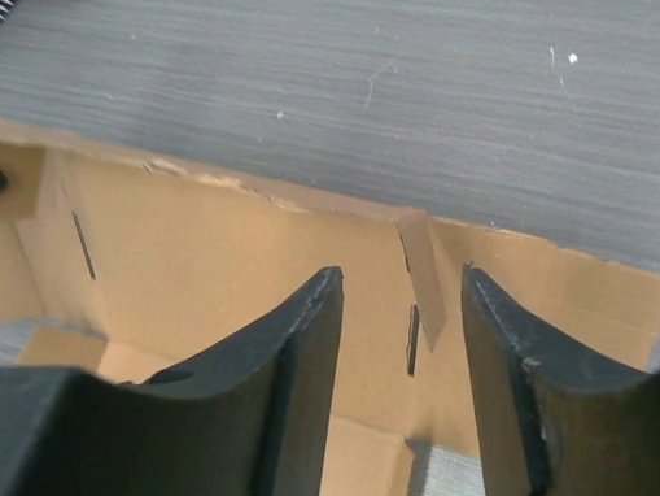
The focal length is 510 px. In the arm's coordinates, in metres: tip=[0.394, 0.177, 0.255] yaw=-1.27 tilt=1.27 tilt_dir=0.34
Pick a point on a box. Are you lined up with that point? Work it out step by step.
Box: pixel (99, 220)
Spot straight below the gripper: (450, 363)
Offset right in the picture: about -0.230 m
Offset up in the picture: about 0.088 m
Picture right, in the arm's axes = (cos(yaw), sin(yaw)) = (cos(-1.27), sin(-1.27)) = (0.296, -0.955)
Picture up, in the arm's axes = (-sin(yaw), cos(yaw)) = (0.955, 0.296)
Move = offset right * picture right + offset up * picture up = -0.230 * (0.296, -0.955) + 0.088 * (0.955, 0.296) = (0.016, 0.246) m
Target = tip + move = (0.394, 0.177) + (0.016, 0.246) = (0.410, 0.423) m
Length of the move = sqrt(0.016^2 + 0.246^2) = 0.247 m
Lined up (within 0.02 m)? 0.247 >= 0.02, so no
